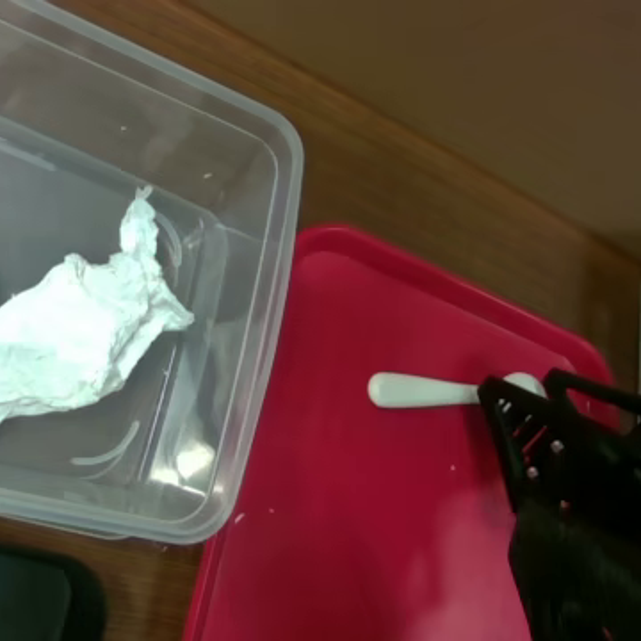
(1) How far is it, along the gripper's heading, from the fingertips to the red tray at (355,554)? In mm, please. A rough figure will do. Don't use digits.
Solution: One hundred seventy-five millimetres
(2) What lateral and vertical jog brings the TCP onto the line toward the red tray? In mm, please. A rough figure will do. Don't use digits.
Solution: Seventy-one millimetres right / two hundred one millimetres down
